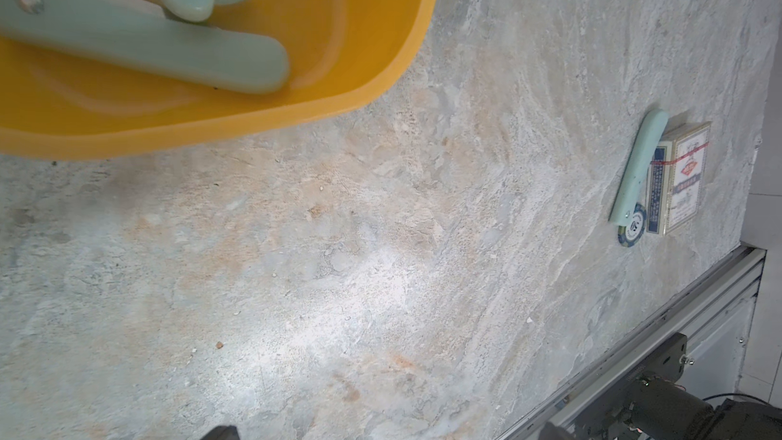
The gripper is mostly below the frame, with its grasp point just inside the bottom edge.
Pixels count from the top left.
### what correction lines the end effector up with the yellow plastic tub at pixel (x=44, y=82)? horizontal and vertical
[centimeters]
12.9 to the left, then 8.8 up

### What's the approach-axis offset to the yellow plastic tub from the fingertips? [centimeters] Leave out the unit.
7.2

